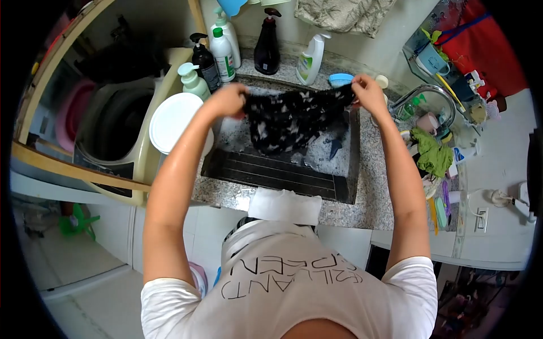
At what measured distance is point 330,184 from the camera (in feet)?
1.935

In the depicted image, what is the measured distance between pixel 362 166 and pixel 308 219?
0.260 m

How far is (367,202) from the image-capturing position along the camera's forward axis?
527 mm

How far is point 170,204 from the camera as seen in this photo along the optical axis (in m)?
0.225

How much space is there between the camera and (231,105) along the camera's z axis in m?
0.276

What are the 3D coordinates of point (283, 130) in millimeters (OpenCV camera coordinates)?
(19, -116, 470)

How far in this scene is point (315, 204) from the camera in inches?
19.81

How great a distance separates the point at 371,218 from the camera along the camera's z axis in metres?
0.517

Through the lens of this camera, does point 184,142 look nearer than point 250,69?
Yes

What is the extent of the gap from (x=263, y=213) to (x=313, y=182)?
0.208m

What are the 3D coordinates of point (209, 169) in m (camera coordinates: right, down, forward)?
(-0.227, -0.010, 0.560)

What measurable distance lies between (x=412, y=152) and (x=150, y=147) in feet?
2.797

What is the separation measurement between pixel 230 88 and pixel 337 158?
486 millimetres

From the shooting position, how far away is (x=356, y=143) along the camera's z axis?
590mm

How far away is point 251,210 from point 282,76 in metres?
0.485

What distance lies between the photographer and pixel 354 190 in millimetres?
557

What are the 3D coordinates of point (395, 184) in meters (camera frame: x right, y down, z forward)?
(0.228, 0.024, 0.276)

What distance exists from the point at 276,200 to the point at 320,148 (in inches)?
11.13

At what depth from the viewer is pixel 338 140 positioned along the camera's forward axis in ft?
2.131
